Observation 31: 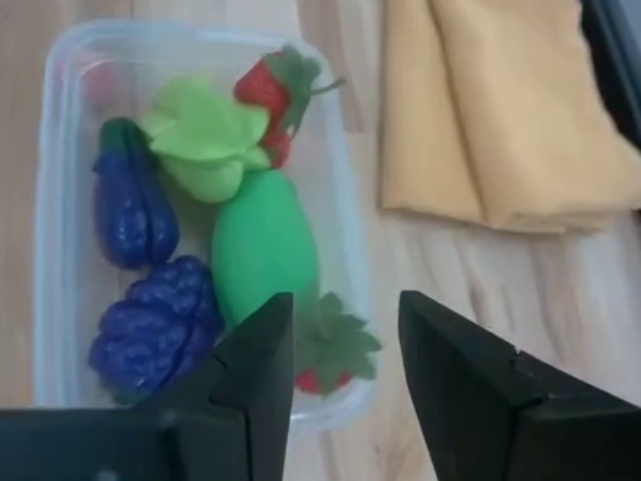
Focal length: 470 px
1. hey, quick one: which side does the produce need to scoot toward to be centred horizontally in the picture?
Right
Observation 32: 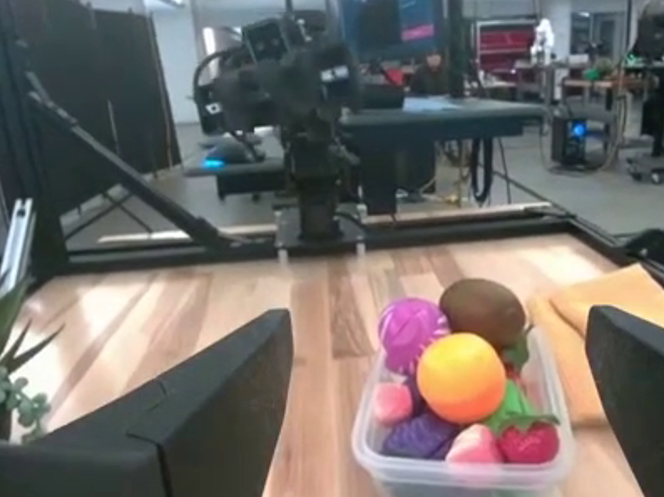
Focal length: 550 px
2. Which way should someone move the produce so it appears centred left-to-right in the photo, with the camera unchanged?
Left
